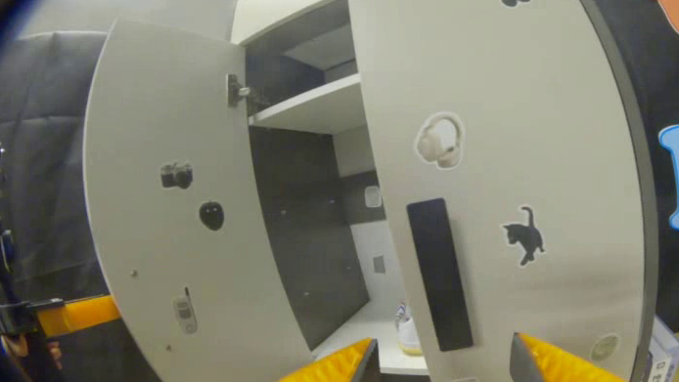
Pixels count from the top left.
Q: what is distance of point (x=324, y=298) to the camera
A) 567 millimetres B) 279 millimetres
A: A) 567 millimetres
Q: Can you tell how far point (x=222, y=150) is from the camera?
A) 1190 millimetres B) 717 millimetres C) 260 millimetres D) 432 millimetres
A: D) 432 millimetres
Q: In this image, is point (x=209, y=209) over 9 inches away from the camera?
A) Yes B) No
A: A) Yes
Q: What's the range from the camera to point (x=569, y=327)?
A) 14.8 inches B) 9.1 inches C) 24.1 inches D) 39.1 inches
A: B) 9.1 inches
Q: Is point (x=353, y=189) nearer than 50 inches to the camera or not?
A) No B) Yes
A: B) Yes
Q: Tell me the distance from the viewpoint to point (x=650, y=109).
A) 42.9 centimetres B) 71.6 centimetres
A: A) 42.9 centimetres
